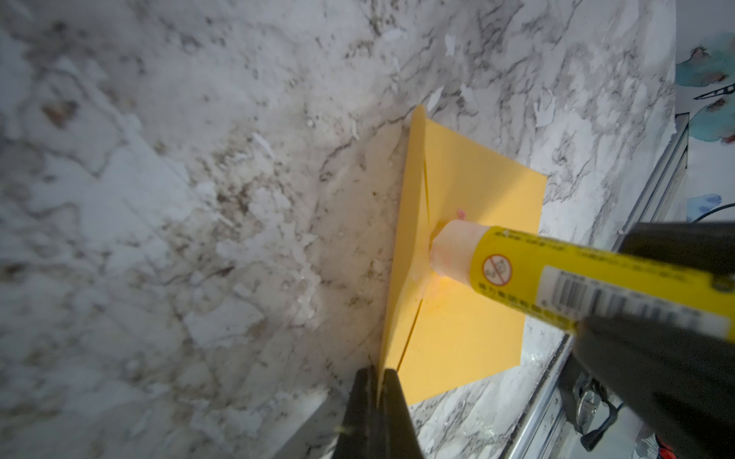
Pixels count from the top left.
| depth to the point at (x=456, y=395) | 12.8 cm |
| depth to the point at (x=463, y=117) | 10.8 cm |
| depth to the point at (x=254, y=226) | 6.9 cm |
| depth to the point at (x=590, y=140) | 17.9 cm |
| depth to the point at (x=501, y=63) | 11.8 cm |
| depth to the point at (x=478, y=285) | 7.7 cm |
